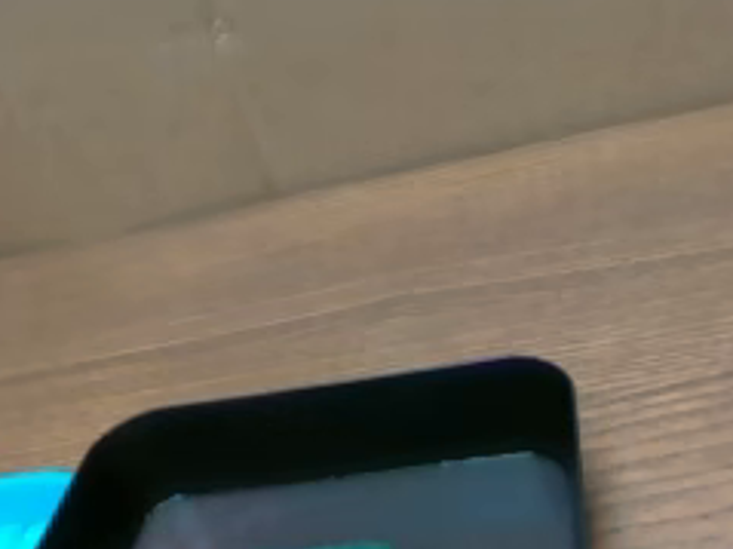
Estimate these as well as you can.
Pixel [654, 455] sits 0.36 m from the camera.
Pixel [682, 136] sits 0.57 m from the camera.
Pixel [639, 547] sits 0.33 m from the camera.
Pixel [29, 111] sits 0.64 m from the camera.
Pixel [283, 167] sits 0.65 m from the camera.
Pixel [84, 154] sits 0.65 m from the camera.
